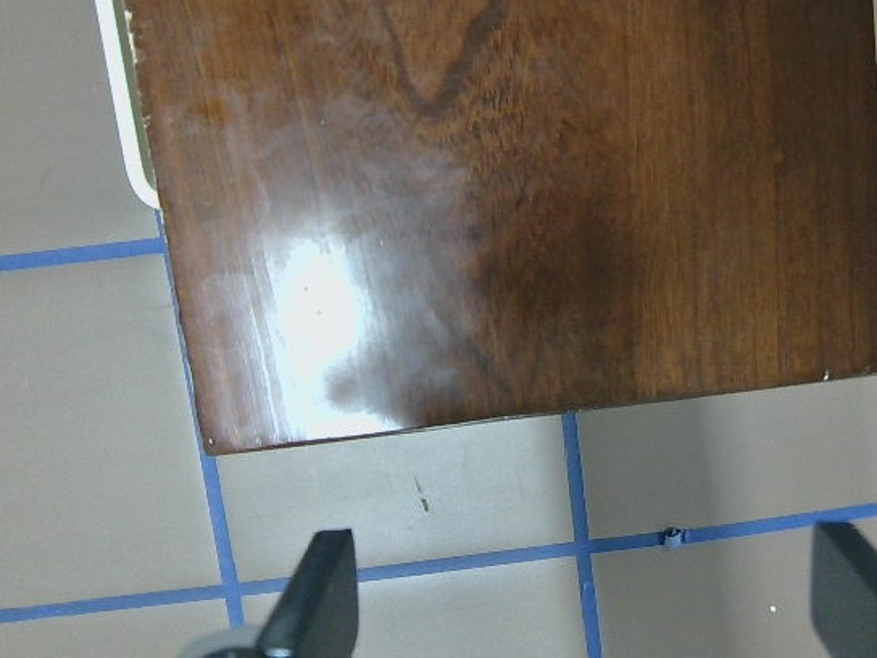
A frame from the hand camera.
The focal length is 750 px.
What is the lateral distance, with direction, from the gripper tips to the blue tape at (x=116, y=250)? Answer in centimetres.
27.2 to the left
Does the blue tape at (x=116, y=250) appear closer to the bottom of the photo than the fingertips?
no
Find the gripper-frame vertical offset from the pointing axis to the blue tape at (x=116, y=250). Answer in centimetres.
3.6 up
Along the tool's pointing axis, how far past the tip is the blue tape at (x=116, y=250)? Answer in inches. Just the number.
12.6
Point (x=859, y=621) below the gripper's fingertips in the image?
yes
